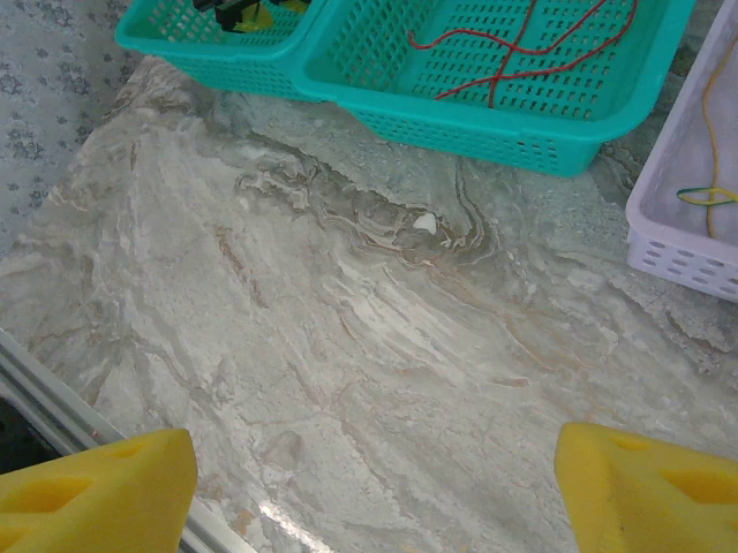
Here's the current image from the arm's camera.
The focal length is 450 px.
depth to the counter near (346, 323) (inches) = 15
estimated depth of point (345, 376) (inches) = 14
point (47, 365) camera range (inches) = 19
camera-to-point (499, 177) distance (inches) = 15
camera-to-point (21, 301) distance (inches) = 21
depth reading for point (187, 491) (inches) = 4
